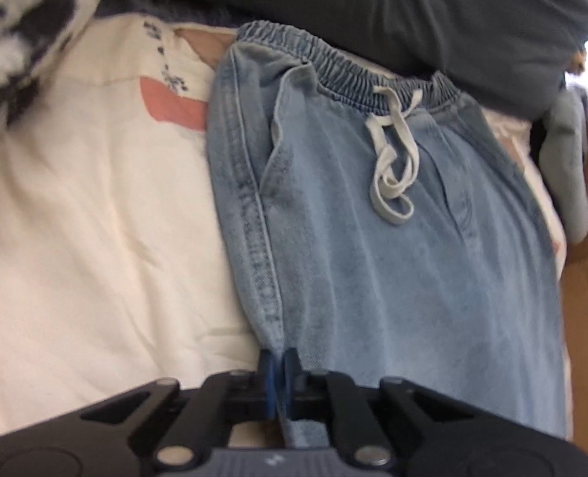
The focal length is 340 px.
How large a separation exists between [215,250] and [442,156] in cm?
25.7

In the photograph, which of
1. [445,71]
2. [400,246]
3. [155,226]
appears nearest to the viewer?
[155,226]

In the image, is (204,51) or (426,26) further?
(426,26)

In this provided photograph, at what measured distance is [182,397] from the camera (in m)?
0.084

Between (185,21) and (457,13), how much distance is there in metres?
0.312

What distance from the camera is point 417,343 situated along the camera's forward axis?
21.9 cm

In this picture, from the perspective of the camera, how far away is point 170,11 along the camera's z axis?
241mm

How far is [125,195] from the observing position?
15.6cm

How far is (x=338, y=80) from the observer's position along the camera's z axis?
273 millimetres

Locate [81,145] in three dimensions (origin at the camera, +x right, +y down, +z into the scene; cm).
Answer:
(-11.1, -5.2, 14.6)

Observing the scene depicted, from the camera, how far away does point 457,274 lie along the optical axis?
271 millimetres

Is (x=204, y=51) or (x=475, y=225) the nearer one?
(x=204, y=51)

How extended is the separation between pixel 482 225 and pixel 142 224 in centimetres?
32.5

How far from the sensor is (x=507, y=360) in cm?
27.5

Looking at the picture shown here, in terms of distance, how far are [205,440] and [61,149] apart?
15.7 centimetres

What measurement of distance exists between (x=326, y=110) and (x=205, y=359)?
0.703ft

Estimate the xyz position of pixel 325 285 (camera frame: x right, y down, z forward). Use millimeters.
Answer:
(17, 26, 182)

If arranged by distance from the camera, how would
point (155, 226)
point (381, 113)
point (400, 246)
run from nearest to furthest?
point (155, 226) → point (400, 246) → point (381, 113)

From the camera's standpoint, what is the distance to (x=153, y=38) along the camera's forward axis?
195mm

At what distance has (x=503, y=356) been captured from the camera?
0.891 feet

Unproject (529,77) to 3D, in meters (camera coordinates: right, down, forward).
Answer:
(0.358, -0.251, 0.370)

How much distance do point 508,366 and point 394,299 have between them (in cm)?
17.9

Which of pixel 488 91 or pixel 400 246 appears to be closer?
pixel 400 246
